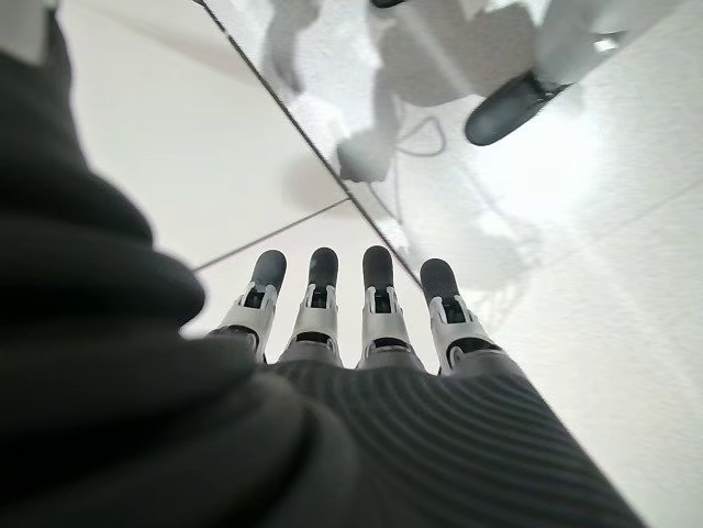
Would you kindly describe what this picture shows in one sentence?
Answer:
A robotic hand with several jointed fingers is seen from close up, reaching over a pale, shiny surface with thin dark lines, with another dark-tipped finger-like part at the upper right.
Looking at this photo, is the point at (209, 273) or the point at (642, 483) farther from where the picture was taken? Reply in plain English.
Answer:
Of the pair the point at (209, 273) and the point at (642, 483), the one farther out is the point at (642, 483).
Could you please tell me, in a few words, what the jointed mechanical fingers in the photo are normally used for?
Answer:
Gripping and handling objects
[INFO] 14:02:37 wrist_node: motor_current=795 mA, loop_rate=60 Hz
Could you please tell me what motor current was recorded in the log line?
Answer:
The recorded motor current was 795 mA.
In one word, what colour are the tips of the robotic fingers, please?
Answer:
Black
